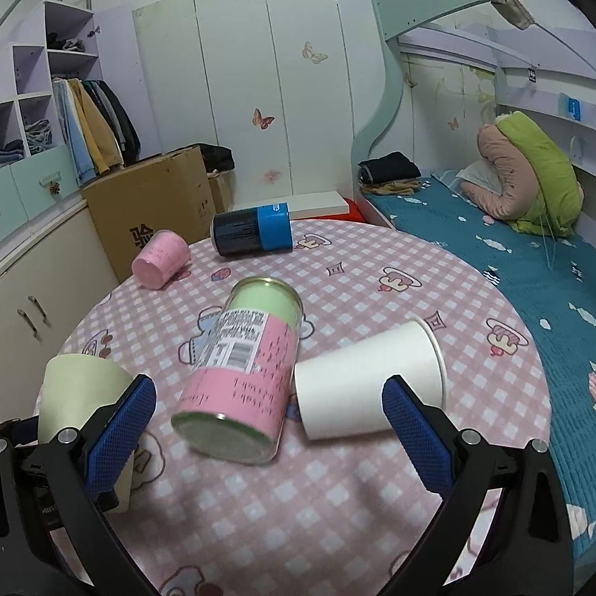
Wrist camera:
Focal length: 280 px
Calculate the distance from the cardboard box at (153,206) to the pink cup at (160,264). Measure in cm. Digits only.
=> 72.8
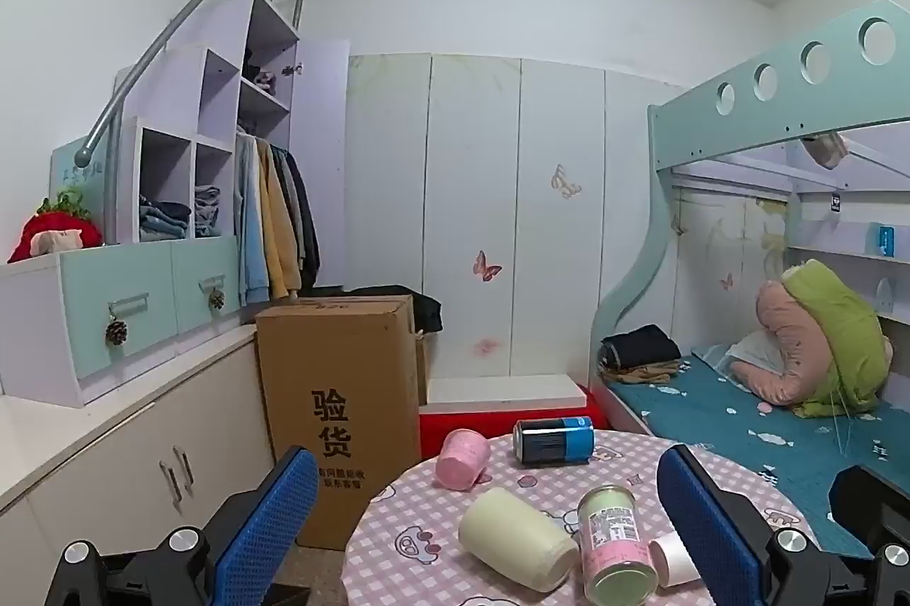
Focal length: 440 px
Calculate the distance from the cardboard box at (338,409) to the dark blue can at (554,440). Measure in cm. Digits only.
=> 80.9
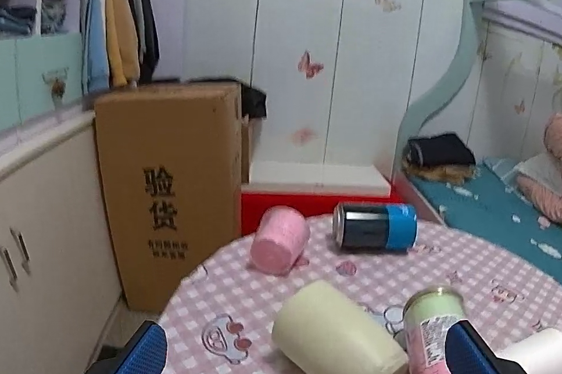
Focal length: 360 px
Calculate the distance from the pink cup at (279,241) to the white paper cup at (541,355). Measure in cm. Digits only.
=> 31.9
